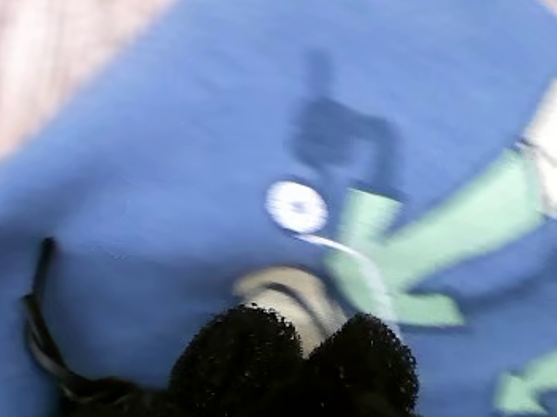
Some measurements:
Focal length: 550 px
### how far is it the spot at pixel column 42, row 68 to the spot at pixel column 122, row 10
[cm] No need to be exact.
They're about 2 cm apart.

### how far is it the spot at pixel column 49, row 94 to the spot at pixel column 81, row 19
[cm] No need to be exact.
They're about 2 cm apart.

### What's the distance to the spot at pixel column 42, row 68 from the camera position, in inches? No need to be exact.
5 in or so.

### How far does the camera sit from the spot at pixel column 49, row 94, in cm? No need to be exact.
Roughly 12 cm from the viewpoint.

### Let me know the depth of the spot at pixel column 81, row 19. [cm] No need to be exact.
12 cm from the camera.

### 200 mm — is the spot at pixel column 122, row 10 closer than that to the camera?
yes

